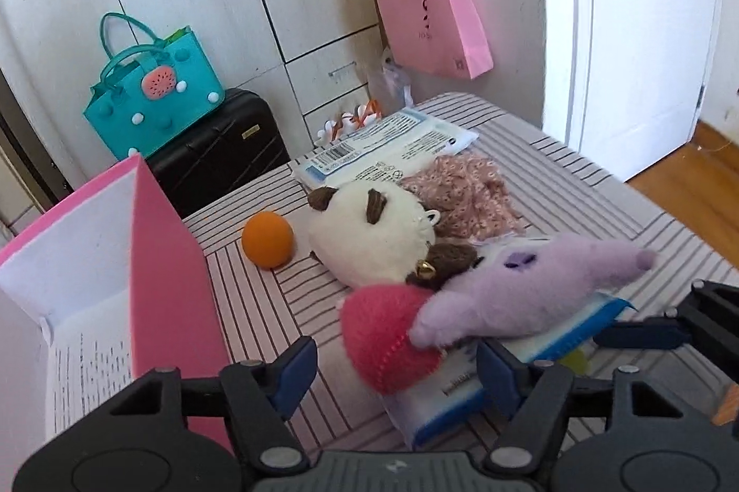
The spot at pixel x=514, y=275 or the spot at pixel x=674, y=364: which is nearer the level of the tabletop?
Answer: The spot at pixel x=674, y=364 is lower.
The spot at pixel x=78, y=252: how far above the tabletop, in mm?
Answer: It's 65 mm up.
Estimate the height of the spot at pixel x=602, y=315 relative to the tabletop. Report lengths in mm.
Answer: It's 51 mm up.
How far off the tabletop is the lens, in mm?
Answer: The camera is at 211 mm.
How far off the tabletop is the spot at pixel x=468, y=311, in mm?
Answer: It's 75 mm up.
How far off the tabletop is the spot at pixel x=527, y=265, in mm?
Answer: It's 81 mm up.
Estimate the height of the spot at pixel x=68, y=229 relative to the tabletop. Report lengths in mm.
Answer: Its height is 89 mm.
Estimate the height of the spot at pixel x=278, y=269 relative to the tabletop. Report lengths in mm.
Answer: It's 0 mm up.
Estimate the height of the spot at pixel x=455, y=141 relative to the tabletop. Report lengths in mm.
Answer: It's 24 mm up.
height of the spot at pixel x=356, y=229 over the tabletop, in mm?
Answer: It's 62 mm up.
